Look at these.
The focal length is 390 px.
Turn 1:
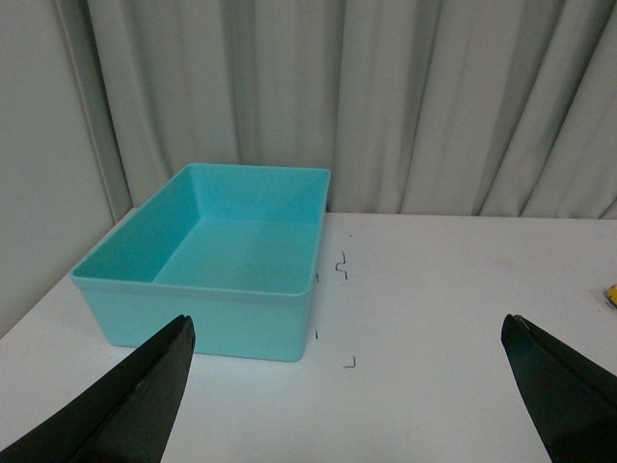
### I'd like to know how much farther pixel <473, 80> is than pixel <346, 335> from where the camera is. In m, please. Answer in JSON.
{"result_m": 0.096}

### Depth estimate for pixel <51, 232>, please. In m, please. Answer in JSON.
{"result_m": 0.518}

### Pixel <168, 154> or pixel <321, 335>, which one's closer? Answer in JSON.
{"result": "pixel <321, 335>"}

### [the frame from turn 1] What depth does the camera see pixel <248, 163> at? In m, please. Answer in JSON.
{"result_m": 0.632}

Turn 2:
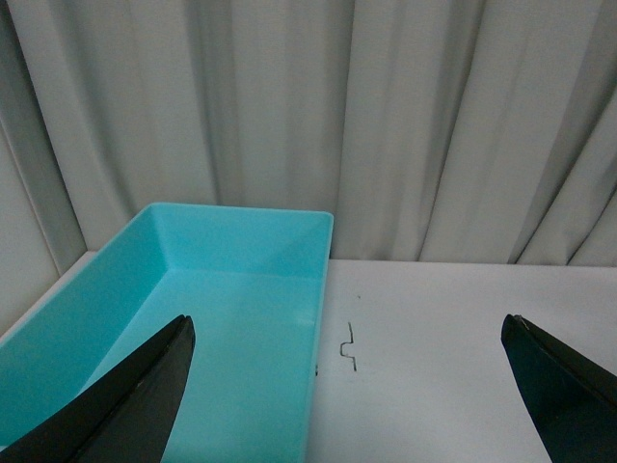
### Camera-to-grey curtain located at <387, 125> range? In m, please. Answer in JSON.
{"result_m": 0.451}

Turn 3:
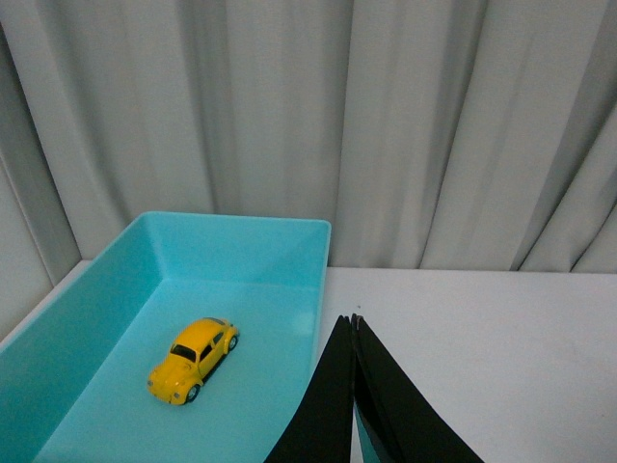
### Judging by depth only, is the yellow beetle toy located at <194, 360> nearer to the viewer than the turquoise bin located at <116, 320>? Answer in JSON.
{"result": true}

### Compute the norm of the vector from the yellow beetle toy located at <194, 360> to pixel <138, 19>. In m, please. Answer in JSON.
{"result_m": 0.343}

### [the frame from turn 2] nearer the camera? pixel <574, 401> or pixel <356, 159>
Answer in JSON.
{"result": "pixel <574, 401>"}

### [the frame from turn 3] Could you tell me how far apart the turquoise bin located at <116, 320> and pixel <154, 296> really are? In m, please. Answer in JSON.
{"result_m": 0.071}

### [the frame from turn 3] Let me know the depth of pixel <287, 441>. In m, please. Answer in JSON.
{"result_m": 0.061}

